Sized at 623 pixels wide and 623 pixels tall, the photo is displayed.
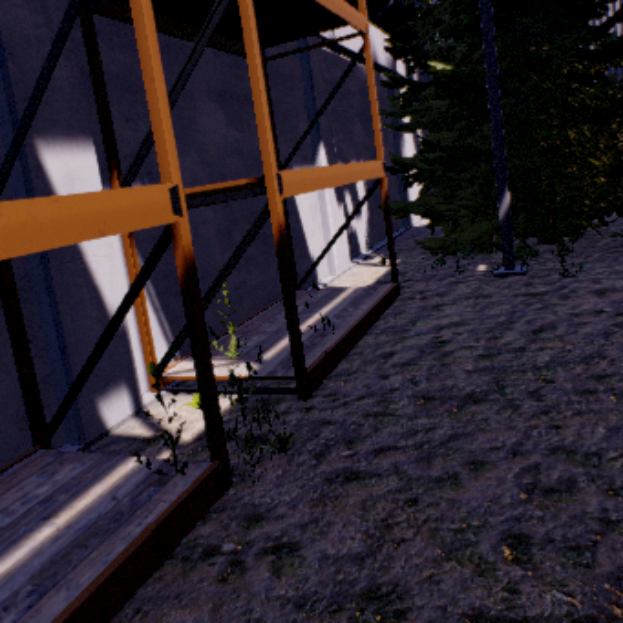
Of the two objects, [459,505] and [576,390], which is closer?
[459,505]

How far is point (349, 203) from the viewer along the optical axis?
47.1 feet

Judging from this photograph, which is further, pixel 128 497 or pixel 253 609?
pixel 128 497

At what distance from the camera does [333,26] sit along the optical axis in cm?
894

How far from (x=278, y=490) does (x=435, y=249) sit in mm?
10097

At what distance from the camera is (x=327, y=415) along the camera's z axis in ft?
17.9

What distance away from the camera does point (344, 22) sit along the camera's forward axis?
884cm

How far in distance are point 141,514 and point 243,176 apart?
20.9ft

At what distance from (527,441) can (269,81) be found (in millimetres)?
7889

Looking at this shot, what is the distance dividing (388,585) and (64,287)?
12.0 ft

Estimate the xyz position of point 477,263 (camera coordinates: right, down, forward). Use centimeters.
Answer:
(317, -97, 1189)

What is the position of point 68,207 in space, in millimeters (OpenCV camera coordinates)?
(-1280, -549, 2905)

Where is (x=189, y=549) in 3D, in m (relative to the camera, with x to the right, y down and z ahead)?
(-0.79, 1.47, 3.68)

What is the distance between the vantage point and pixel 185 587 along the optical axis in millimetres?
3337

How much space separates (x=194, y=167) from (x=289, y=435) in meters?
4.44

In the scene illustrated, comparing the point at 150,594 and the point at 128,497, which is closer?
the point at 150,594

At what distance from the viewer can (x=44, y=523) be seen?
372 cm

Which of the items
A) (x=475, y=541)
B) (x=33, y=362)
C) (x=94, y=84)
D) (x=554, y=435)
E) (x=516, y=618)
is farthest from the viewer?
(x=94, y=84)

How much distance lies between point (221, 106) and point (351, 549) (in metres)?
6.84

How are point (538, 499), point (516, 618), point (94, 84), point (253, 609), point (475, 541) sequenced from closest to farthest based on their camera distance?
1. point (516, 618)
2. point (253, 609)
3. point (475, 541)
4. point (538, 499)
5. point (94, 84)

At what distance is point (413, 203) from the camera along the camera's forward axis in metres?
16.6

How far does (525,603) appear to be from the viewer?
3021mm

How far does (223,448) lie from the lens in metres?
4.31
